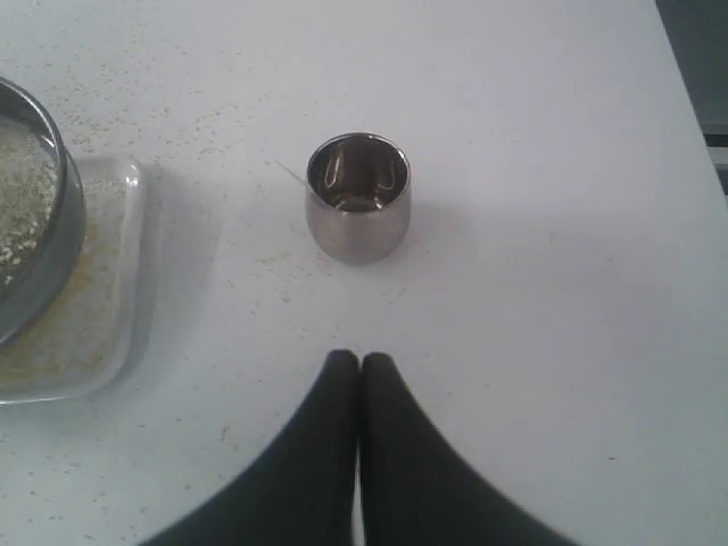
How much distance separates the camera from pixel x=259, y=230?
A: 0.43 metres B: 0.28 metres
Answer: A: 0.43 metres
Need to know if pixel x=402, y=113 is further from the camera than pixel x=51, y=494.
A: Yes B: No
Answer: A: Yes
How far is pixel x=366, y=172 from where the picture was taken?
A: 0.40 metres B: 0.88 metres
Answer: A: 0.40 metres
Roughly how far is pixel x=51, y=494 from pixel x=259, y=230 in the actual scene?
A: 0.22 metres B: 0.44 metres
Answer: A: 0.22 metres
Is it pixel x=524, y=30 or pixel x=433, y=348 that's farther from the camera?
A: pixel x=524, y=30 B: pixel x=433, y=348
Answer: A: pixel x=524, y=30
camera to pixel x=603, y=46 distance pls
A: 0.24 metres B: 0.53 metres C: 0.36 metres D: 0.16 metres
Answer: B: 0.53 metres
